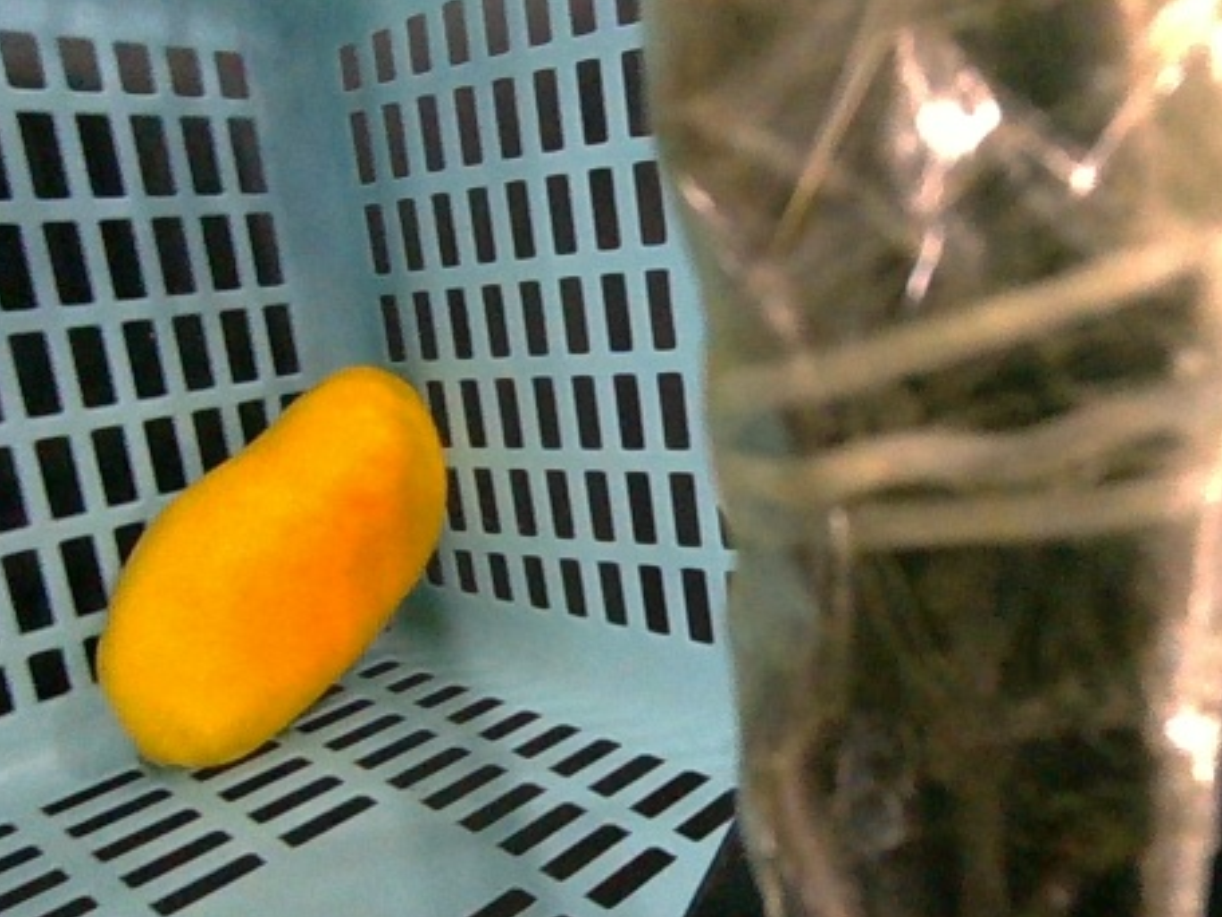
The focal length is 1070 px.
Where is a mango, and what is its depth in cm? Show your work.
Position in the image: (274, 567)
Endpoints: (114, 708), (441, 443)
Size in pixels = sqrt((441 - 114)**2 + (708 - 443)**2) = 421 px
Real size ~ 10.9 cm
Distance = focal length * real size / size in pixels = 1070 * 10.9 / 421 = 27.7 cm
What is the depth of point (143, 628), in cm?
26.7
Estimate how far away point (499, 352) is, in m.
0.31
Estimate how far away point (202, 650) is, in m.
0.27
